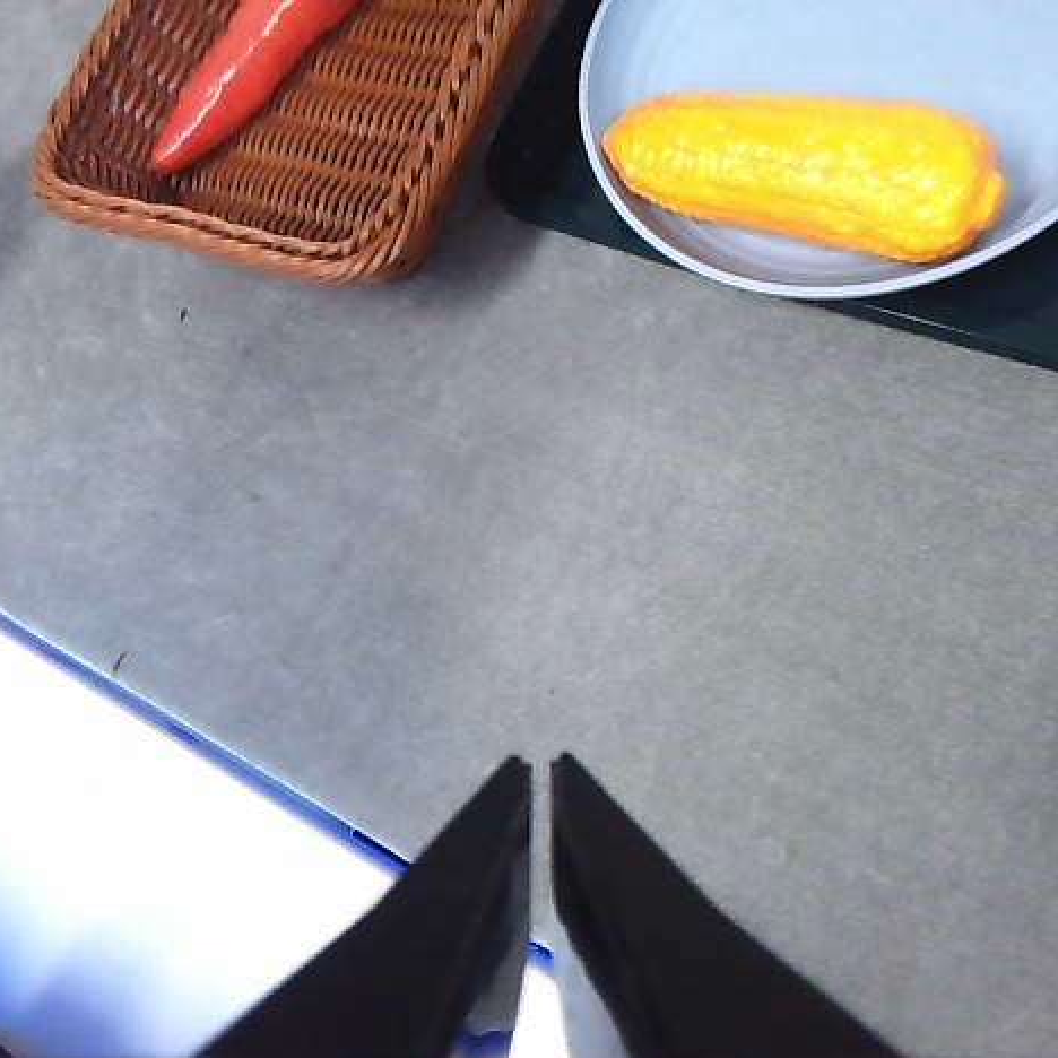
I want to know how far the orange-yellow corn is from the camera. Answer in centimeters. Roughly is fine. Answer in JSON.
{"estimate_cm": 31}
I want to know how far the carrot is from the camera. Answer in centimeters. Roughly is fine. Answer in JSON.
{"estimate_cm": 43}
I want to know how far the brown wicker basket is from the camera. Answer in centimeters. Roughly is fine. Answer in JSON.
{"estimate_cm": 43}
